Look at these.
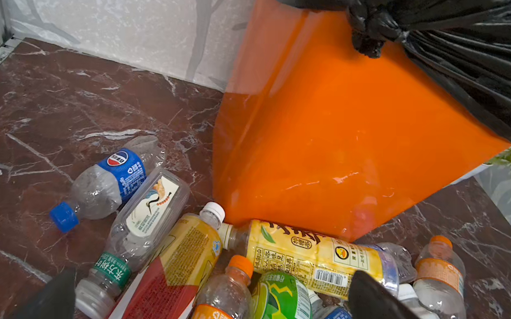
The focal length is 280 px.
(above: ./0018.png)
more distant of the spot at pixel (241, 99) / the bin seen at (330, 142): spot at pixel (241, 99)
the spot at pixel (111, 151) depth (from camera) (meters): 0.402
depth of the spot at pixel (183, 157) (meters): 0.458
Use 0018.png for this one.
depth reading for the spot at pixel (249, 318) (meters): 0.310
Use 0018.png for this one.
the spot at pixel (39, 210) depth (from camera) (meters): 0.311
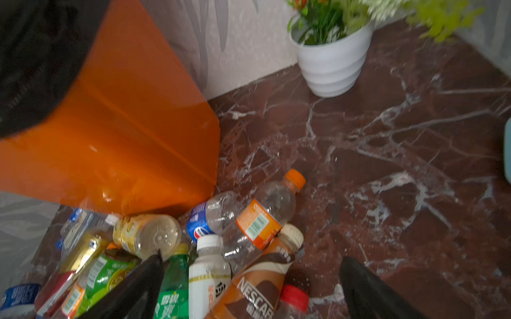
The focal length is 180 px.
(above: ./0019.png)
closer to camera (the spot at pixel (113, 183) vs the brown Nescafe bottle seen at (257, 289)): brown Nescafe bottle seen at (257, 289)
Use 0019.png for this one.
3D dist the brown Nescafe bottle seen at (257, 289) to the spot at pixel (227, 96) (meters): 0.441
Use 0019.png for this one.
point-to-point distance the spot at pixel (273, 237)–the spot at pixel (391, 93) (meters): 0.308
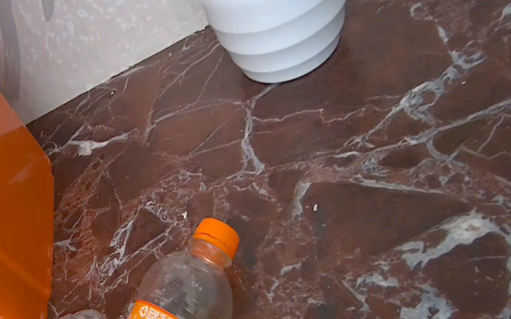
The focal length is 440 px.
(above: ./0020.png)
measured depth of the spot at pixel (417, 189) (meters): 0.340
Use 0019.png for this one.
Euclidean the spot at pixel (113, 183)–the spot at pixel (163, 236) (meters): 0.102
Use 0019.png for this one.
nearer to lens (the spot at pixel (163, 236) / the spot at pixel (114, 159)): spot at pixel (114, 159)
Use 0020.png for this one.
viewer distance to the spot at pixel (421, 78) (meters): 0.400
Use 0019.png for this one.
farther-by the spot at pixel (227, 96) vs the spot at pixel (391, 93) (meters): 0.195
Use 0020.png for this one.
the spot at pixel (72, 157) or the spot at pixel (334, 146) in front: spot at pixel (334, 146)
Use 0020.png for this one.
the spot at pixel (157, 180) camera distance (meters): 0.406
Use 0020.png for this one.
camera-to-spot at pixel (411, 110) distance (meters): 0.383
